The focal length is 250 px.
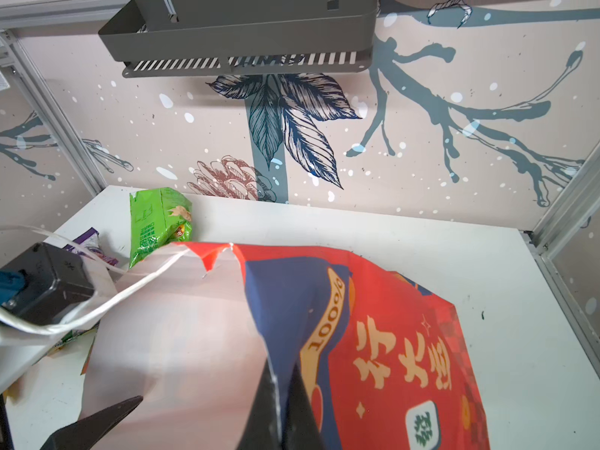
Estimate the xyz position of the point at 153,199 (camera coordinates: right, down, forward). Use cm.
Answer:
(-33.8, -5.6, 55.5)

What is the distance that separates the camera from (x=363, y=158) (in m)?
0.575

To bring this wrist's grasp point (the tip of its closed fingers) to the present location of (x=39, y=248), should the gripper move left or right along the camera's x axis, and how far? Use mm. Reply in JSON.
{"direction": "left", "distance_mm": 137}

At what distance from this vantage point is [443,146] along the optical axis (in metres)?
0.525

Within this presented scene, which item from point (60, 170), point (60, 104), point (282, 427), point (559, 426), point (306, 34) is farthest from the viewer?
point (60, 170)

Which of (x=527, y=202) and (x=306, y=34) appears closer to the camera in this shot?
(x=306, y=34)

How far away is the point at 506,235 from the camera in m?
0.571

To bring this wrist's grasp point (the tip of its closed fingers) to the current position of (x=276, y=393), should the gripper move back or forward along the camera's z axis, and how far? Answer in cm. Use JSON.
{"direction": "back", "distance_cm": 2.3}

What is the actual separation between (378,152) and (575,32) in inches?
11.90

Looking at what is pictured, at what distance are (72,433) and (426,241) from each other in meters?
0.593

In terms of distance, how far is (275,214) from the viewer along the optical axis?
64.1 cm

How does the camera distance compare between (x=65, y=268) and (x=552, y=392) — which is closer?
(x=65, y=268)

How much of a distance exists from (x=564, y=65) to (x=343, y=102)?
328mm

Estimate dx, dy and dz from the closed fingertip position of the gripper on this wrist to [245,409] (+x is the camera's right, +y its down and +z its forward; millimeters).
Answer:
(-41, 108, 133)

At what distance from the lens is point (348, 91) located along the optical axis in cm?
49.5

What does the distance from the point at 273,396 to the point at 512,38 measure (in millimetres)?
559

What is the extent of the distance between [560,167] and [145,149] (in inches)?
36.68

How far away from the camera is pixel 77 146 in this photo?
0.692m

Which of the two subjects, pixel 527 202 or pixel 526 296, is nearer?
pixel 526 296

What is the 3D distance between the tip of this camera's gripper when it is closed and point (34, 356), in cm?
15.2

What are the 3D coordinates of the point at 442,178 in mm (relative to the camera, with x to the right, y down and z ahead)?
(303, -95, 566)

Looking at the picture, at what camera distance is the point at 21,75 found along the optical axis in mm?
554

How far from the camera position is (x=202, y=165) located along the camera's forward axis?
670mm

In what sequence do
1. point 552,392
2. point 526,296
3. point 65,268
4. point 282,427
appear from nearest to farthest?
point 282,427 < point 65,268 < point 552,392 < point 526,296

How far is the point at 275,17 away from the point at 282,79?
116mm

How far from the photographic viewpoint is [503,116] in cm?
47.0

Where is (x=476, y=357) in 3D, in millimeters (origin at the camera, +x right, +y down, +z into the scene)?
(263, 185, 404)
